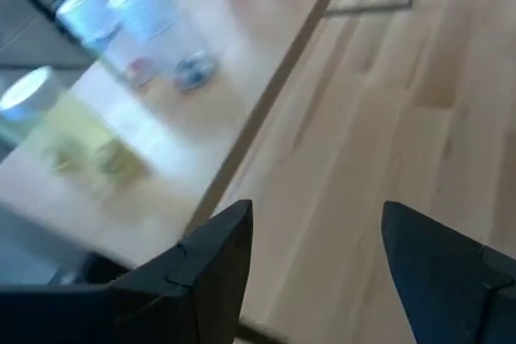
Query: distance from fingertips to the white cap at <30, 98>? Roughly is fine. Reply in plain English.
Result: The straight-line distance between the gripper tips and the white cap at <30, 98> is 14 centimeters.
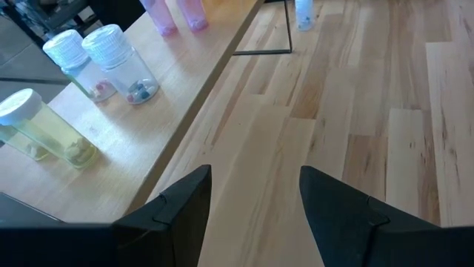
Query: distance from fingertips to the pink bottle at <164, 23>? Roughly is fine. Reply in plain English.
Result: The straight-line distance between the gripper tips and the pink bottle at <164, 23> is 26 centimeters.
